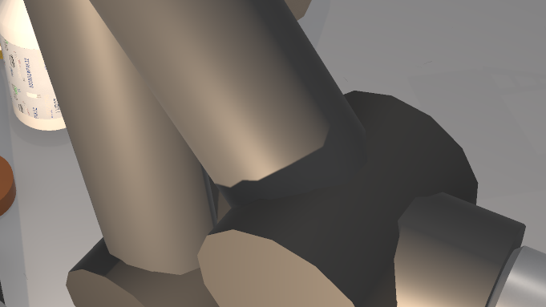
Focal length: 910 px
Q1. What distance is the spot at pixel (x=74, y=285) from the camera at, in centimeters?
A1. 53.2 cm

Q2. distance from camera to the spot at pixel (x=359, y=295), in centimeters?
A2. 33.6 cm

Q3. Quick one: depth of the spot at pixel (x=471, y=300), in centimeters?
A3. 34.0 cm

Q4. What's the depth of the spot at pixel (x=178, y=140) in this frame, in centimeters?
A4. 45.1 cm

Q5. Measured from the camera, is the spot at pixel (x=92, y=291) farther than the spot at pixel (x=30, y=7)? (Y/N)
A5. Y

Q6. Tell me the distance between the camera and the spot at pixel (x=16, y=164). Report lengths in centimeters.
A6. 76.5 cm

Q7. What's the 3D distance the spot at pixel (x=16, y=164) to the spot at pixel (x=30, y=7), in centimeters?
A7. 39.4 cm

